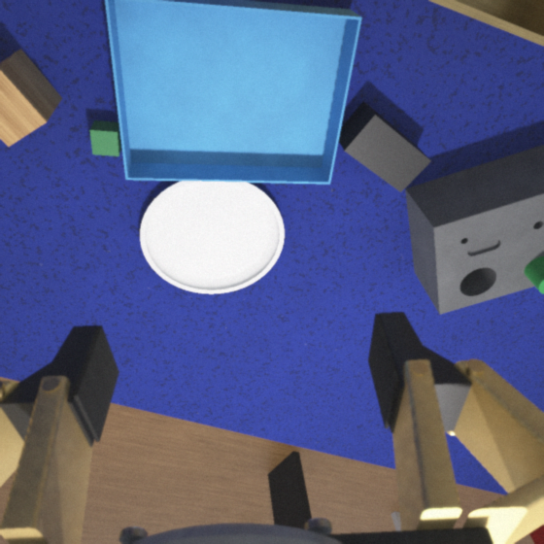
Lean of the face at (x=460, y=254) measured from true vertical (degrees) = 90
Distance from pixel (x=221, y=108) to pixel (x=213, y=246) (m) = 0.14
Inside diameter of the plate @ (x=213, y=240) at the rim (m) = 0.13
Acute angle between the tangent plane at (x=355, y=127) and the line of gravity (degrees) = 0
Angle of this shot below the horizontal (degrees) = 50
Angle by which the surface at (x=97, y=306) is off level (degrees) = 0
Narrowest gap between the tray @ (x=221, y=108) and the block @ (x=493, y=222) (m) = 0.09
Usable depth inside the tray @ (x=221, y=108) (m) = 0.03
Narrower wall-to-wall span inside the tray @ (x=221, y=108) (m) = 0.13
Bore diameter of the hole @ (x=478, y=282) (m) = 0.04
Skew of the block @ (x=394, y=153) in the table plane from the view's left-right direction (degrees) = 37
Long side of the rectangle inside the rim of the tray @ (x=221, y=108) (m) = 0.17
